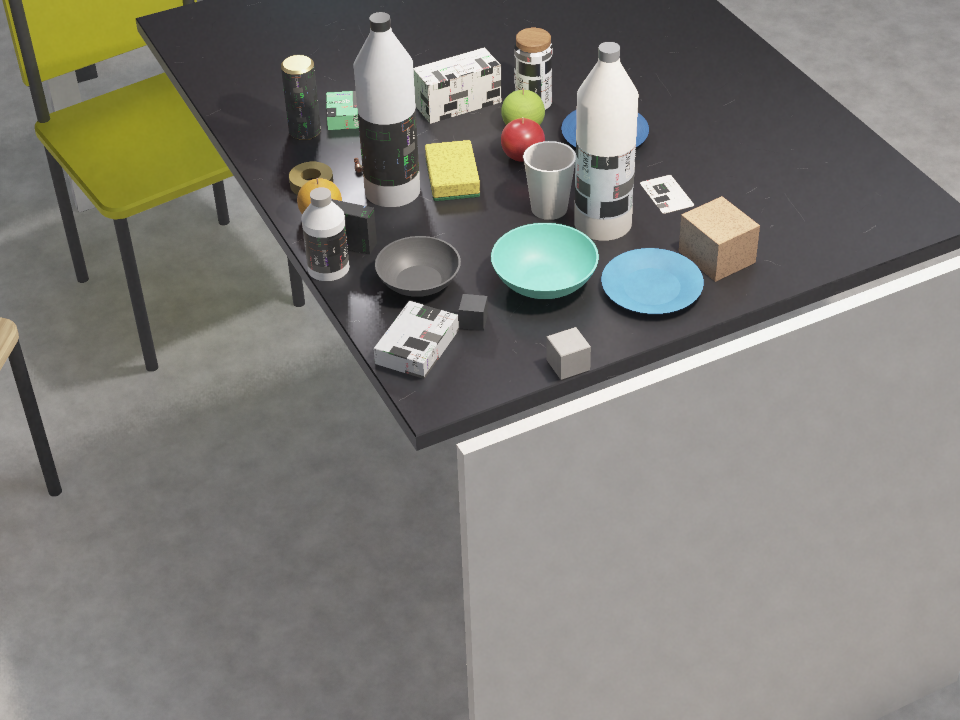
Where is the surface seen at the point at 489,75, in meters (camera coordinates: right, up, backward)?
(0.016, 0.470, -2.706)

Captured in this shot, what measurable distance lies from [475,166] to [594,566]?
0.691 meters

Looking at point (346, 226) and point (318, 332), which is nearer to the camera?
point (346, 226)

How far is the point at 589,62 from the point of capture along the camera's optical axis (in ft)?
9.308

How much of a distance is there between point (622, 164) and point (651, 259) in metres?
0.149

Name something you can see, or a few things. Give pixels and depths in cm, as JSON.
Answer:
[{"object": "box", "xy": [457, 85], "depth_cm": 268.8}, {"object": "jar", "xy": [534, 63], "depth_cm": 265.6}]

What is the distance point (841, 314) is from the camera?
215.1cm

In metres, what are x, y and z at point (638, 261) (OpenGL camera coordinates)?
(0.235, 0.146, -2.422)

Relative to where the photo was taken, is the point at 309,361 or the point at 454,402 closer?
the point at 454,402

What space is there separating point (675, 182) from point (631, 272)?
0.239 m

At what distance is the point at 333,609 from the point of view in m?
3.171

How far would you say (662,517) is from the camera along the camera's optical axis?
224.9 cm

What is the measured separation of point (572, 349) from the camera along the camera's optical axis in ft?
7.323

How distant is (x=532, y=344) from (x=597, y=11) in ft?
2.960

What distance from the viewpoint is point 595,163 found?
2383 mm

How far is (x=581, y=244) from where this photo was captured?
241.7 cm

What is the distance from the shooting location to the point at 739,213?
2.402 m

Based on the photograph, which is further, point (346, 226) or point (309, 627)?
point (309, 627)
